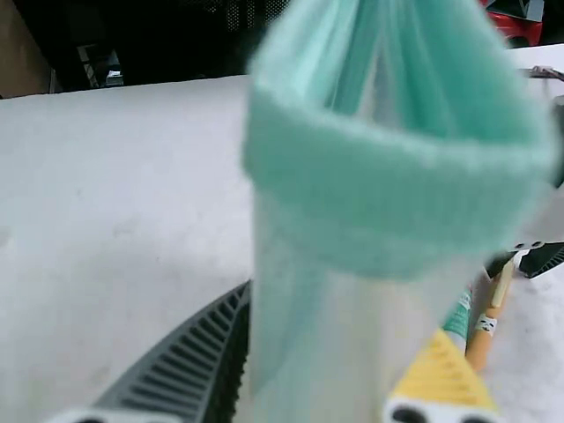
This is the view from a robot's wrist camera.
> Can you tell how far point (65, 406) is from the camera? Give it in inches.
8.8 inches
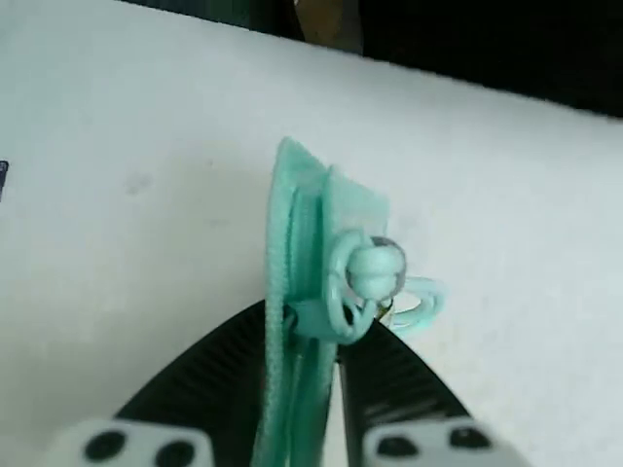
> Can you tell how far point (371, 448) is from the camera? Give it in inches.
3.0 inches
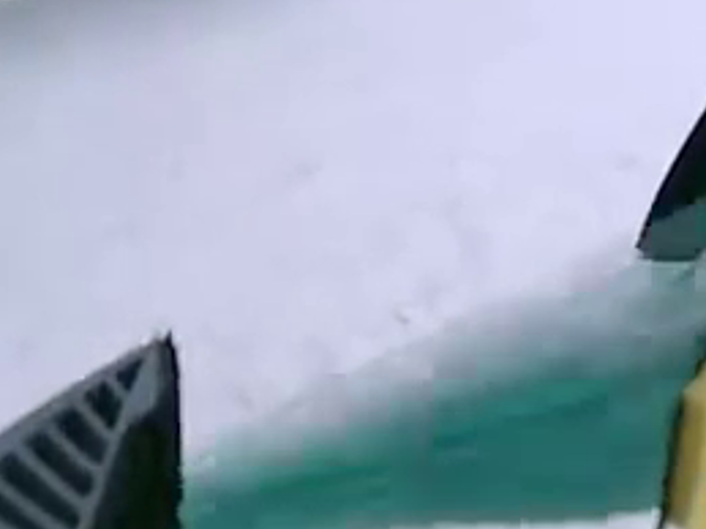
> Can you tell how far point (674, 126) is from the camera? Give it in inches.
17.7 inches
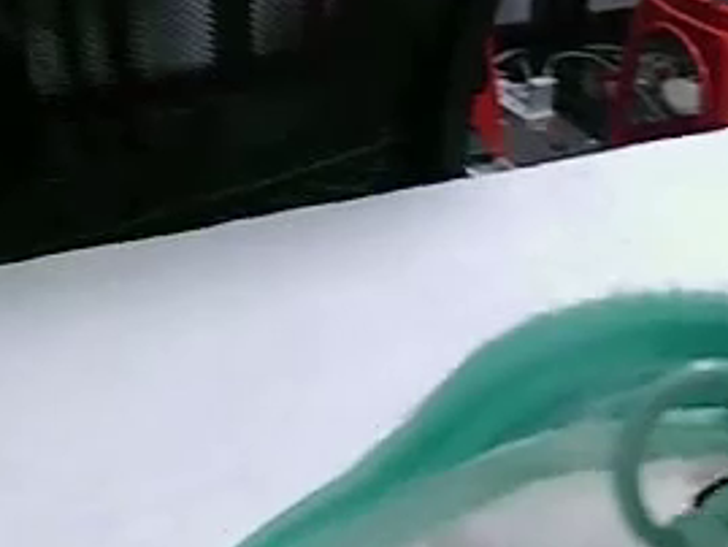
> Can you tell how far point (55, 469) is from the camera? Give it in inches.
17.0 inches
